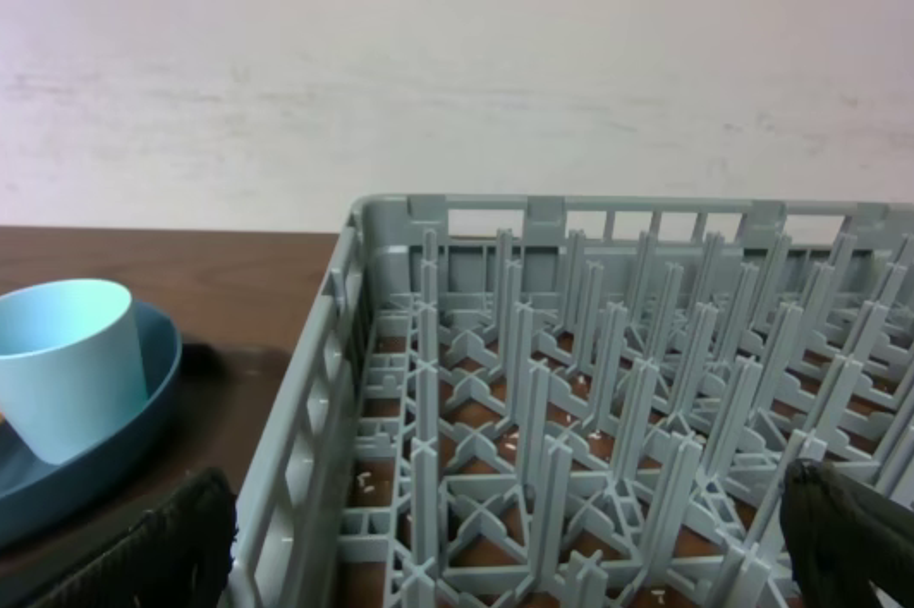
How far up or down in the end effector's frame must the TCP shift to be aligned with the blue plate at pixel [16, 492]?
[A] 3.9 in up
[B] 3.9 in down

B

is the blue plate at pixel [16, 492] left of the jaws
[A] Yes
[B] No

A

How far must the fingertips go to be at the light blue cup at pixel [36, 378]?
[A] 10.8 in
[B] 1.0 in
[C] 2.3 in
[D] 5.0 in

A

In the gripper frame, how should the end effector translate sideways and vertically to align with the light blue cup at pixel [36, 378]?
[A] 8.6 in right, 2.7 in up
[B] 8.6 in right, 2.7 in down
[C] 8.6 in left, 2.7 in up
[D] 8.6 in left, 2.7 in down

D

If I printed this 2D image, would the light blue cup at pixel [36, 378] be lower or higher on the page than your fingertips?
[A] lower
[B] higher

B

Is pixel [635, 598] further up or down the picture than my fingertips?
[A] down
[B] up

A

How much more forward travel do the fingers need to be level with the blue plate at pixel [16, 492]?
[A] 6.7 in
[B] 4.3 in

B

